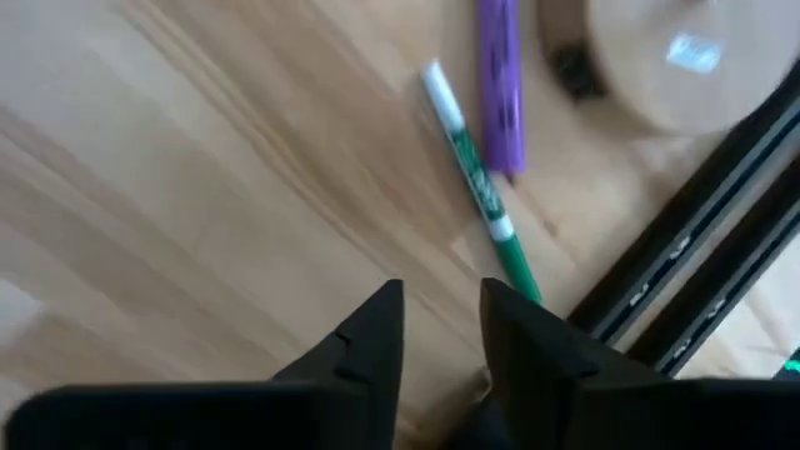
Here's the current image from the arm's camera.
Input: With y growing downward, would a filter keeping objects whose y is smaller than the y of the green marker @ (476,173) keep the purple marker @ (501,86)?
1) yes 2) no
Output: 1
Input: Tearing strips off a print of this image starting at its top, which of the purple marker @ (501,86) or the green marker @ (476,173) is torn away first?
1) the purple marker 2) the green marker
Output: 1
